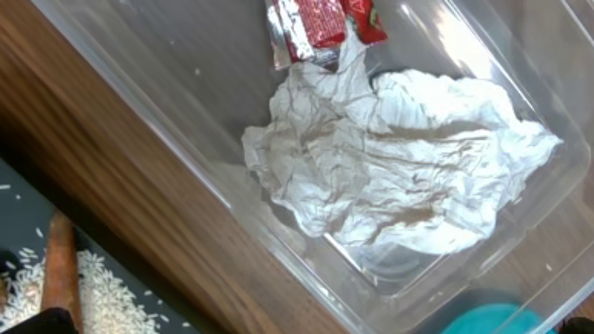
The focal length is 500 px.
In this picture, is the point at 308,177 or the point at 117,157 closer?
the point at 308,177

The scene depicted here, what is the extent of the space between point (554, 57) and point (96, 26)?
0.934 ft

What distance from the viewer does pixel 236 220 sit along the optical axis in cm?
32.4

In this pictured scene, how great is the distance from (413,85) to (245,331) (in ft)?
0.637

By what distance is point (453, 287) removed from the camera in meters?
0.336

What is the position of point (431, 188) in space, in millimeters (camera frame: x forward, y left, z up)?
(293, -80, -13)

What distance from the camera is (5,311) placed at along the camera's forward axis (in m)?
0.318

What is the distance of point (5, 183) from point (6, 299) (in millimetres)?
71

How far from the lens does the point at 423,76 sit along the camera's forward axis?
0.303m

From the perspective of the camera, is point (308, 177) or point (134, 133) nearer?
point (308, 177)

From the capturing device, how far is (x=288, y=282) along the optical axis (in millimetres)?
334

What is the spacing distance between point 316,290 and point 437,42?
179 mm

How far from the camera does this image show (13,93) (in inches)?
11.95

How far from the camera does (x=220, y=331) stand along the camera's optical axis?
33.6 centimetres

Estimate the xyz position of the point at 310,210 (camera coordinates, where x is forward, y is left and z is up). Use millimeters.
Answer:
(283, -8, -24)

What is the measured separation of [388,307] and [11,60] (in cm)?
28.1

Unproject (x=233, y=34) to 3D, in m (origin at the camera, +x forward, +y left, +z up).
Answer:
(0.304, 0.038, 0.080)

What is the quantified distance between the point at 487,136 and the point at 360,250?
0.106 metres

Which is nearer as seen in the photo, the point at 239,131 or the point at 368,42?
the point at 368,42

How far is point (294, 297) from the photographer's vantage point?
1.103 feet

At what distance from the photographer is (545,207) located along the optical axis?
33.4cm
